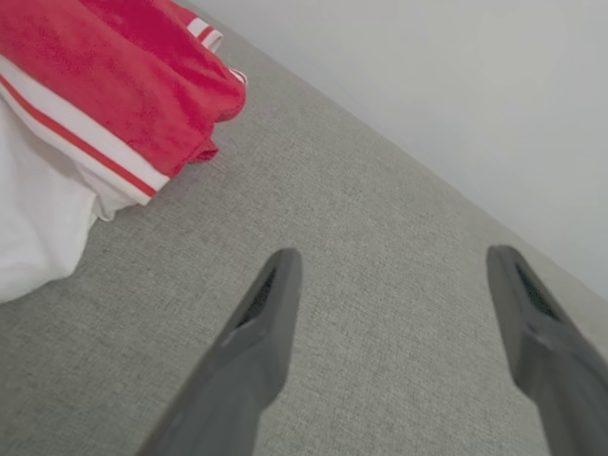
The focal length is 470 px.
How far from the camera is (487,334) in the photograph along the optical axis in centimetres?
30.4

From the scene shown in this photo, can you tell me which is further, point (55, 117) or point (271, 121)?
point (271, 121)

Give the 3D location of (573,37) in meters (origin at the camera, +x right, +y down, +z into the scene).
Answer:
(0.306, -0.219, 0.475)

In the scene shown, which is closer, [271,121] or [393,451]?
[393,451]

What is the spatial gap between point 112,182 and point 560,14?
1.621ft

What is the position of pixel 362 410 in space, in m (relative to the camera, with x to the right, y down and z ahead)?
(0.028, 0.088, 0.231)

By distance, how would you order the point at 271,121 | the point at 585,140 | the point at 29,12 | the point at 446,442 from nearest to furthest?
1. the point at 29,12
2. the point at 446,442
3. the point at 271,121
4. the point at 585,140

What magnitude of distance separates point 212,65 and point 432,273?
0.195 metres

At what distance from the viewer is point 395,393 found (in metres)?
0.244

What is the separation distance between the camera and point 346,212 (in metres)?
0.321

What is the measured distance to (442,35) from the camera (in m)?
0.516

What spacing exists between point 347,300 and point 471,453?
0.104m

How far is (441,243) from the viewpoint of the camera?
34.9cm

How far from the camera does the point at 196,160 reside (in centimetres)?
28.2

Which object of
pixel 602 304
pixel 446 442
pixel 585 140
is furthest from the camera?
pixel 585 140

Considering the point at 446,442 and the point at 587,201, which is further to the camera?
the point at 587,201

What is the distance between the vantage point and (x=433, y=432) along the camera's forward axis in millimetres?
240

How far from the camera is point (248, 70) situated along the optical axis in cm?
38.4

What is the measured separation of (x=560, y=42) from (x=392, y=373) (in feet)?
1.466

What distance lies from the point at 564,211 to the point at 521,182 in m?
0.083

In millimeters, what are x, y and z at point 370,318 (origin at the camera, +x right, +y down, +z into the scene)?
(38, 52, 268)

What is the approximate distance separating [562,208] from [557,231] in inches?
1.65

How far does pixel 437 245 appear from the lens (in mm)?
345
